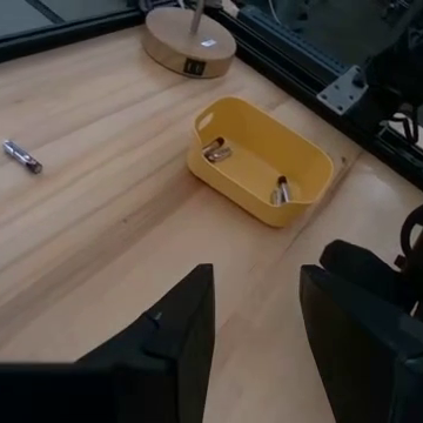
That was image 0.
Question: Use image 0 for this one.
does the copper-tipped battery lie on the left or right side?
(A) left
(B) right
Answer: A

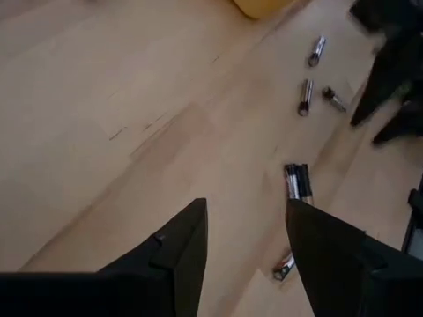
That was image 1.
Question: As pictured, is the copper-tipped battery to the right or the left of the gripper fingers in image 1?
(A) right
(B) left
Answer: A

